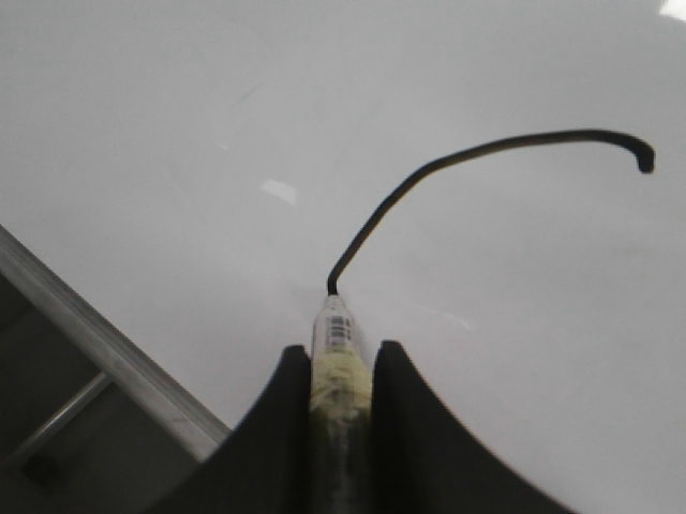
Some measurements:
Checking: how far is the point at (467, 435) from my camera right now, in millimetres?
~79 millimetres
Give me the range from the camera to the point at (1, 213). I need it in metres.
~0.263 metres
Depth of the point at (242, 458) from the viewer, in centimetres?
~7.4 centimetres
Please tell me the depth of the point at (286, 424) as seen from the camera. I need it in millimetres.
~82 millimetres
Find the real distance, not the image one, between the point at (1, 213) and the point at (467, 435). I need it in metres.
~0.268 metres
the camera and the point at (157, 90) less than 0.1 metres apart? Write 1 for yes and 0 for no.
0
